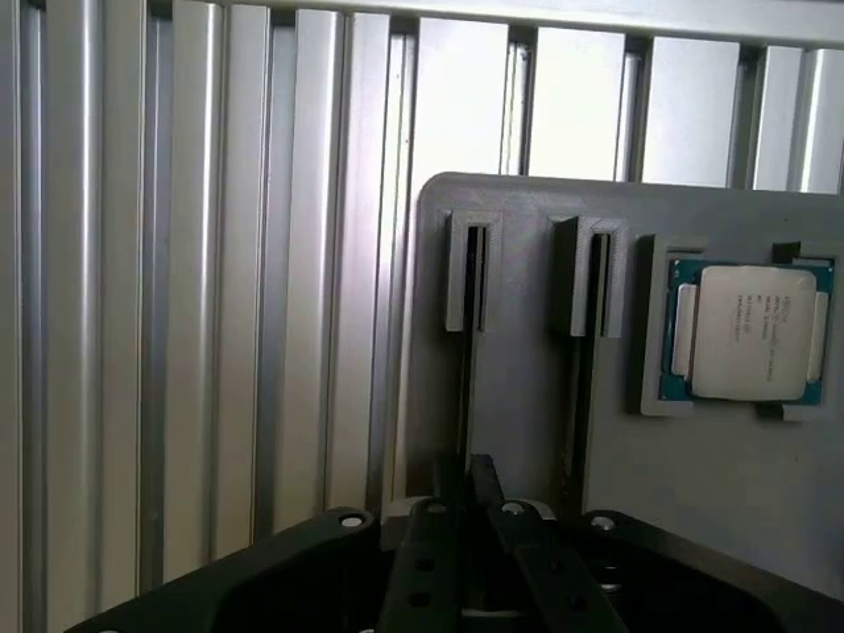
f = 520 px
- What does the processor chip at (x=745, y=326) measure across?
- 5.2 cm
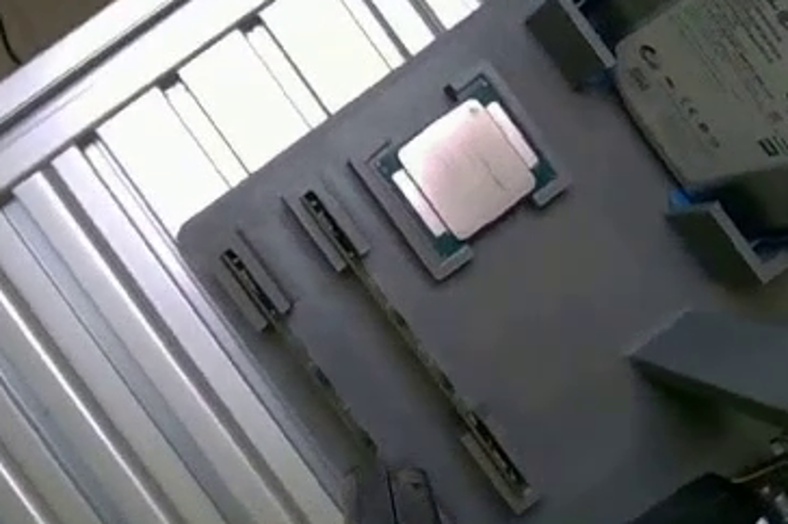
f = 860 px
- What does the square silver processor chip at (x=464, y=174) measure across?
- 5.0 cm
